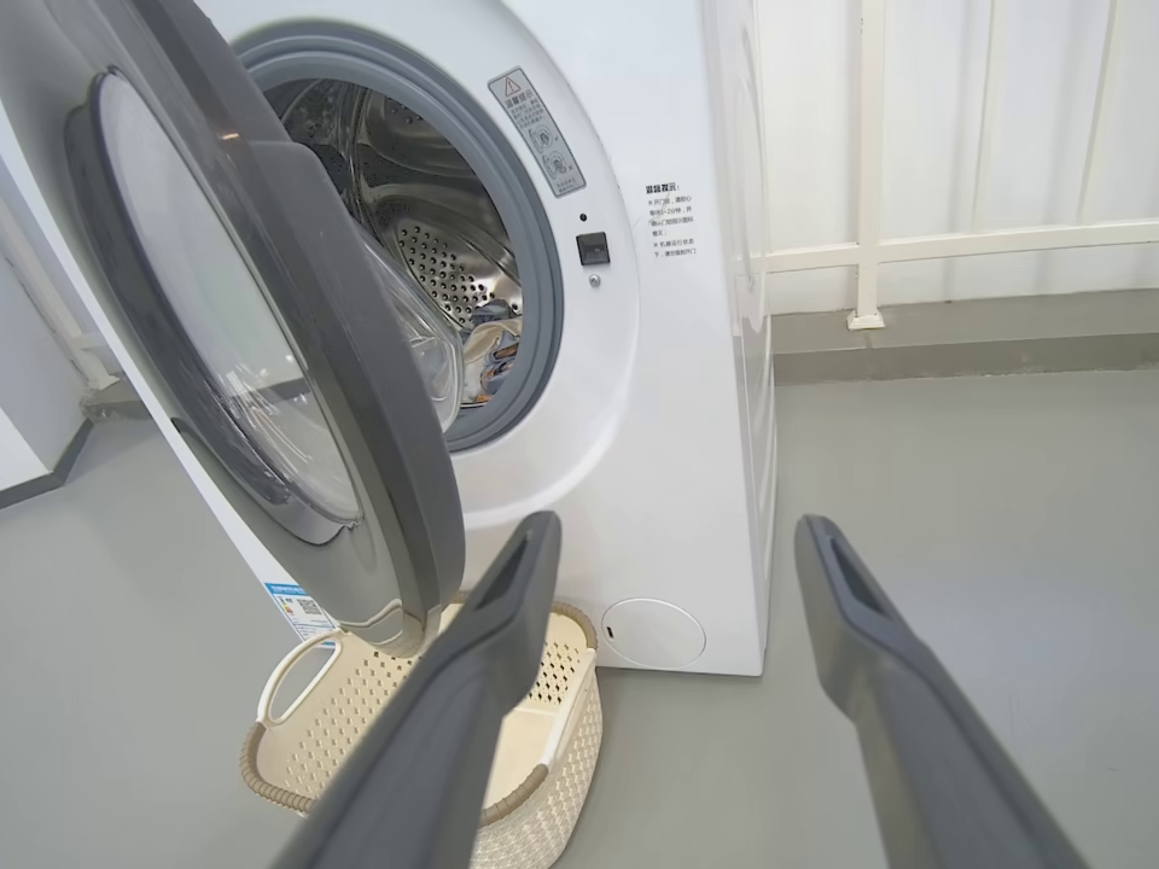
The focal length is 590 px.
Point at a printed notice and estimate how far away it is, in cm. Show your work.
Pixel: (668, 203)
Endpoints: (668, 182), (674, 257)
Apparent size = √((674 − 668)² + (257 − 182)²) = 75 px
Physical size ≈ 4.6 cm
Depth = focal length × physical size ÷ apparent size = 590 × 4.6 ÷ 75 = 36.2 cm
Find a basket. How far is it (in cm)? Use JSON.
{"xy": [298, 744], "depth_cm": 52.6}
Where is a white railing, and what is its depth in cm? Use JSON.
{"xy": [920, 249], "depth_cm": 114.0}
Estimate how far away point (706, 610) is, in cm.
56.4
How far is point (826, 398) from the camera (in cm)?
118.7
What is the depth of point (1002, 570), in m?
0.713
